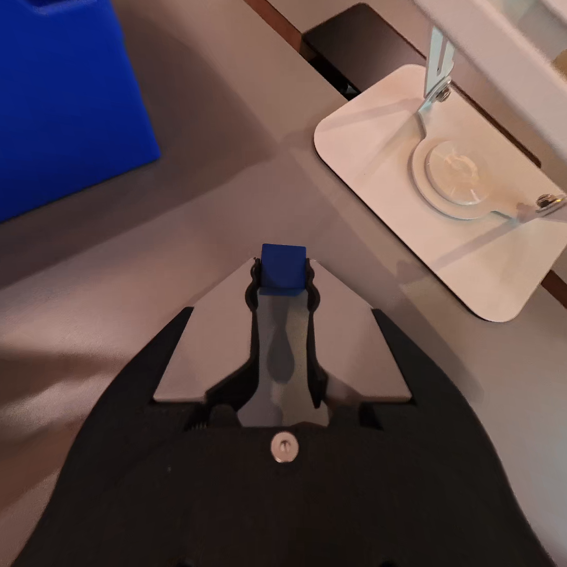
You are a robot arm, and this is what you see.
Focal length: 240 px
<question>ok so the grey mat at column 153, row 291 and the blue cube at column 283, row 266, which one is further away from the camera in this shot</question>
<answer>grey mat</answer>
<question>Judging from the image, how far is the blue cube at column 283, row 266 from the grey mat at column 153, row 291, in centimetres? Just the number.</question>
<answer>9.2</answer>
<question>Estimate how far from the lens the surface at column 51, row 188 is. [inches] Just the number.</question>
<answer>6.0</answer>
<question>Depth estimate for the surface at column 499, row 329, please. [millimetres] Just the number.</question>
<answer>189</answer>
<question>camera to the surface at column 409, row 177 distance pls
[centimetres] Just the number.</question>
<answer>20.6</answer>
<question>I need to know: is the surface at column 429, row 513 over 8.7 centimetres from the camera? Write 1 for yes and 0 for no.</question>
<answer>0</answer>
